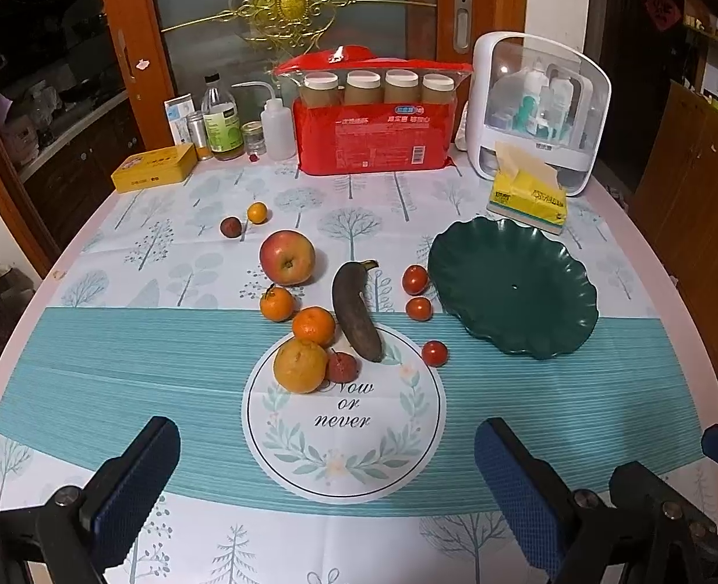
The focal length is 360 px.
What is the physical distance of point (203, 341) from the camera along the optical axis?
0.392 metres

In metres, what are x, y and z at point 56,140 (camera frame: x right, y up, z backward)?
(-1.312, 0.726, -1.063)

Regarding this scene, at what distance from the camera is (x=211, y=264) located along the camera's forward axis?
1.590ft

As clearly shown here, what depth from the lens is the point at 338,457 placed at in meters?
0.307

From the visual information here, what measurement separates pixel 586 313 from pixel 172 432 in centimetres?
47.7

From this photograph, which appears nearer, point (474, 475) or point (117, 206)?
point (474, 475)

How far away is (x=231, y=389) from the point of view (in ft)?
1.155

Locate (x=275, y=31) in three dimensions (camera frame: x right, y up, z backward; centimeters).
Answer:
(-16.1, 56.7, -60.8)

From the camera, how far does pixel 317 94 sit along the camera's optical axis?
51.4 centimetres

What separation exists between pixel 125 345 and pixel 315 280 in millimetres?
265

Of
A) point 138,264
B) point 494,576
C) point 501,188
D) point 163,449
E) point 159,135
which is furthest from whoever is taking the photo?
point 159,135

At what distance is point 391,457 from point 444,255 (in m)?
0.275

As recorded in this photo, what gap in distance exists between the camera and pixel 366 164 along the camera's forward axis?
2.093 feet

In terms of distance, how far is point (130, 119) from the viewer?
1599mm

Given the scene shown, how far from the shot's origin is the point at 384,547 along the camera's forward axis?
0.816 feet

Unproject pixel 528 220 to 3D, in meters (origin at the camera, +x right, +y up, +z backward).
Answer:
(0.288, 0.124, -0.552)

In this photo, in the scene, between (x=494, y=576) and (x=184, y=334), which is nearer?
(x=494, y=576)

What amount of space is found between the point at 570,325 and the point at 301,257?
13.83 inches

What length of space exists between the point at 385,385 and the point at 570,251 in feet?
1.302

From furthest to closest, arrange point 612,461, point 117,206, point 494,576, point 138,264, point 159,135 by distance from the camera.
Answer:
point 159,135, point 117,206, point 138,264, point 612,461, point 494,576

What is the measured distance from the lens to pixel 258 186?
2.072ft

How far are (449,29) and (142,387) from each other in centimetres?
84.9

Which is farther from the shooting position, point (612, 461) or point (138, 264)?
point (138, 264)
